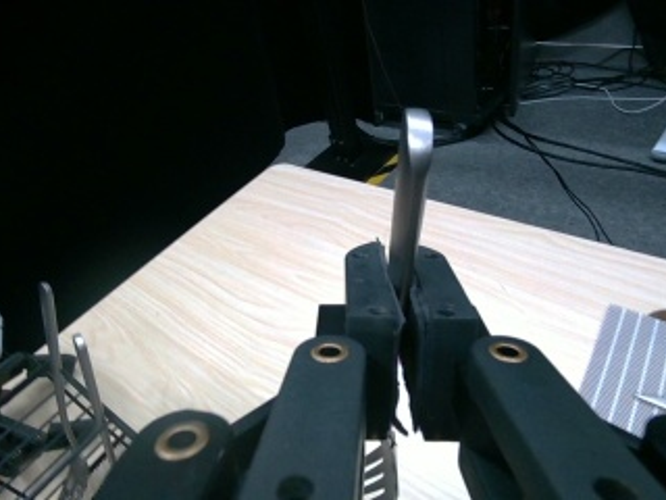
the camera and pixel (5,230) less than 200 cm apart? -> yep
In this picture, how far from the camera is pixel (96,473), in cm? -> 38 cm
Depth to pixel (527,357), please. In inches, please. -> 3 in
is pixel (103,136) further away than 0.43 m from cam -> yep
